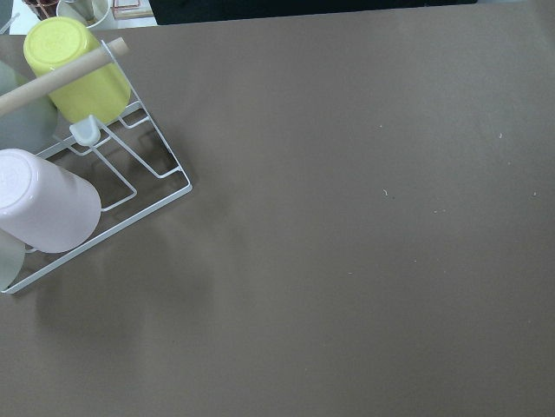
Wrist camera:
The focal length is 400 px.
From the camera's viewpoint, the closer of the spot at (434, 42) and the spot at (297, 287) is the spot at (297, 287).
Comparing the spot at (133, 255) with the spot at (310, 29), the nearer to the camera is the spot at (133, 255).
The segment joining the spot at (297, 287) and the spot at (498, 76) has a length of 378 mm.
The distance between the lens and the spot at (208, 35) is 535 mm.
